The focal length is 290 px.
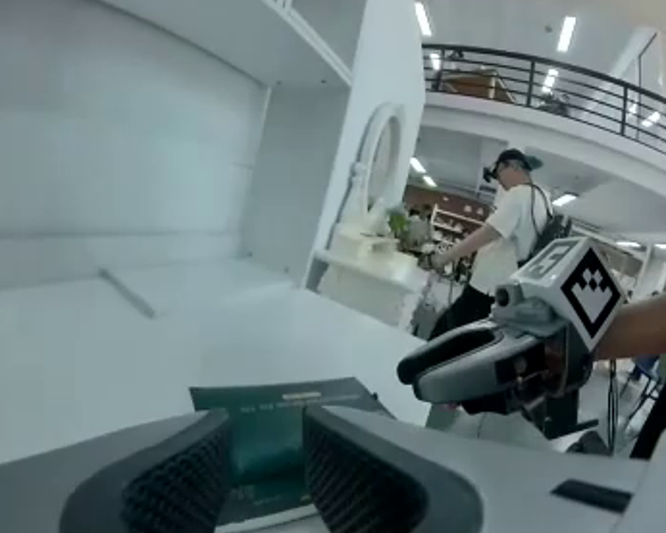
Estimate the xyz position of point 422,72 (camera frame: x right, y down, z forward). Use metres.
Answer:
(0.732, -1.454, 2.012)

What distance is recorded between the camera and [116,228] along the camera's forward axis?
0.459 m

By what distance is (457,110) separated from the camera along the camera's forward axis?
143.02 inches

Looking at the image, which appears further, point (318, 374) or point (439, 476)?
point (318, 374)

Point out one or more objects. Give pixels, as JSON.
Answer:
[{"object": "pack", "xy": [280, 430]}, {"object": "person", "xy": [511, 224]}]

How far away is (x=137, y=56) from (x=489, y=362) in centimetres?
67.1

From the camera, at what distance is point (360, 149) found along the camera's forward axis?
4.439 feet

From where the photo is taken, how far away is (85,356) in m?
0.250

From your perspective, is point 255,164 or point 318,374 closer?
point 318,374

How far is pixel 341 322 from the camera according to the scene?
23.70 inches

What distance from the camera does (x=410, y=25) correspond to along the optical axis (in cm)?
154.8

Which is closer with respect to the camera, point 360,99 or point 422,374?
point 422,374

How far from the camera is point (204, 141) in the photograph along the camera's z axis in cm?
59.1

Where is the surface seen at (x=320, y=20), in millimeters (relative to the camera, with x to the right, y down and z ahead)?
(-1, -616, 612)

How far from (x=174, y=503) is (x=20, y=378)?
290 mm

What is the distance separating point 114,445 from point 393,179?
1.938 metres

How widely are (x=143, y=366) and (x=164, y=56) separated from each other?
0.565 metres

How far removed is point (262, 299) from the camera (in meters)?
0.584
